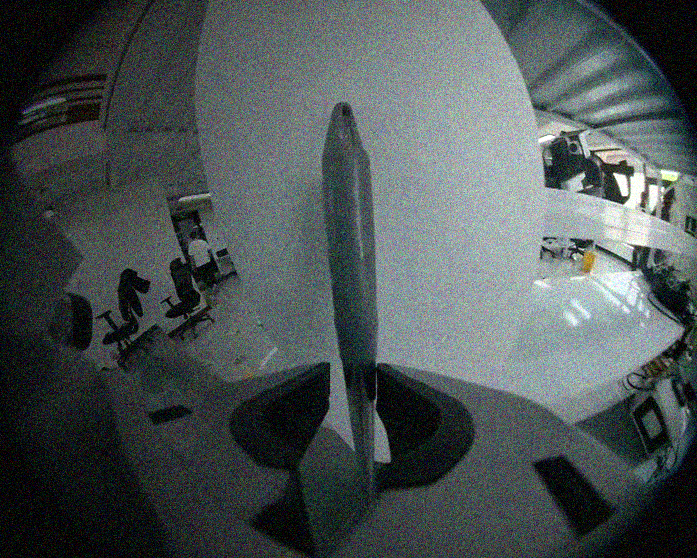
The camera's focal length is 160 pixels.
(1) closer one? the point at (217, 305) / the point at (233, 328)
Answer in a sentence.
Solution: Pretty sure it's the point at (233, 328).
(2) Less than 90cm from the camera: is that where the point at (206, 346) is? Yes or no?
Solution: no
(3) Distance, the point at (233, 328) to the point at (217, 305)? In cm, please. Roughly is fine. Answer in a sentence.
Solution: My estimate is 141cm.
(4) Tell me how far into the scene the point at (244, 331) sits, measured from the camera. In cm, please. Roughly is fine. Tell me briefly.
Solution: About 184cm.
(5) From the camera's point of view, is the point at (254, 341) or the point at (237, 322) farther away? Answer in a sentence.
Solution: That's the point at (237, 322).
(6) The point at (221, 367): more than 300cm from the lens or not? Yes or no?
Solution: no
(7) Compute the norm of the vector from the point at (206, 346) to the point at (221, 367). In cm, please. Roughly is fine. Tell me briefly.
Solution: 66cm or so.
